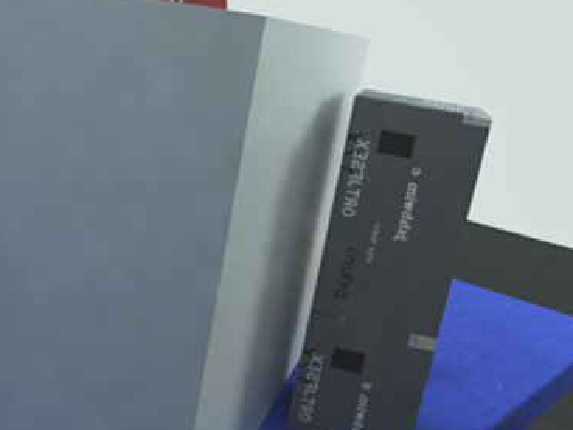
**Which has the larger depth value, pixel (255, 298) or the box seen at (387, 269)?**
The box seen at (387, 269).

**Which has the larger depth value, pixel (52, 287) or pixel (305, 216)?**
Pixel (305, 216).

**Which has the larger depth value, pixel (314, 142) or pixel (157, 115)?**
Pixel (314, 142).

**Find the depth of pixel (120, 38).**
About 292 mm.

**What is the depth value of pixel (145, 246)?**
About 303 mm.

